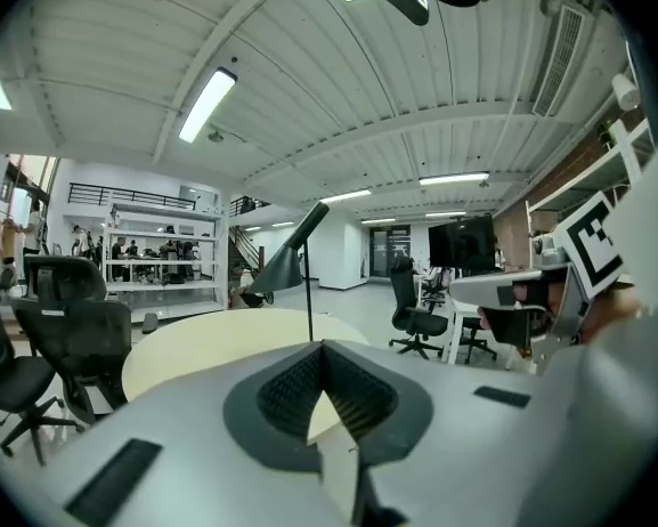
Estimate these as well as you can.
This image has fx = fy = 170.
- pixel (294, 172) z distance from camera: 3.39 metres.
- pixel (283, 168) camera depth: 2.83 metres.
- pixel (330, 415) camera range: 0.40 metres.
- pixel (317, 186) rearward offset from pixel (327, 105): 2.55 metres.
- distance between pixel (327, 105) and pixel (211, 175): 2.80 metres.
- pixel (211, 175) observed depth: 2.93 metres.
